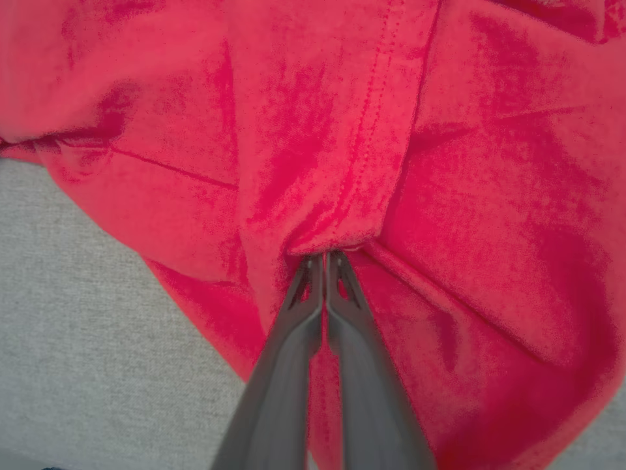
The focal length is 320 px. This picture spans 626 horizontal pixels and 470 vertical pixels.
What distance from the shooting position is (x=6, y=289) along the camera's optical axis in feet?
0.514

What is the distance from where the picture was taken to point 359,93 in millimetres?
113

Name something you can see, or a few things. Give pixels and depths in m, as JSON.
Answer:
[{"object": "red fabric", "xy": [480, 196], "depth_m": 0.111}]

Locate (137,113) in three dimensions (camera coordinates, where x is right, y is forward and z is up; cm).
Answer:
(-6.5, 11.8, 4.5)

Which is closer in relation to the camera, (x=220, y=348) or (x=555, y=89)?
(x=555, y=89)

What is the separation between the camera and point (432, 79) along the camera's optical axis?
0.370ft

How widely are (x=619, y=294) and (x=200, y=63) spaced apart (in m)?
0.153

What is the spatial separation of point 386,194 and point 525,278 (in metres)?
0.054

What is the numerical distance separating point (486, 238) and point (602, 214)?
0.032 meters

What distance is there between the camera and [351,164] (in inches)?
4.35

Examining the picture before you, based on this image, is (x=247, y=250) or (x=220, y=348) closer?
(x=247, y=250)

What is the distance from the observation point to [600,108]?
0.093 metres

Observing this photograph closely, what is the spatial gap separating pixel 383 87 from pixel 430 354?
9.7cm

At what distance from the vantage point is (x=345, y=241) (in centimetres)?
10.5

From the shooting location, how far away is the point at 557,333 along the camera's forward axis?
10.2 centimetres

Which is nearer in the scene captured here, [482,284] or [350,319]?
[350,319]

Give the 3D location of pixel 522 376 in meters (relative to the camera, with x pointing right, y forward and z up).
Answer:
(0.071, 0.108, -0.048)

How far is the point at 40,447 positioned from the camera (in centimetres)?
15.9
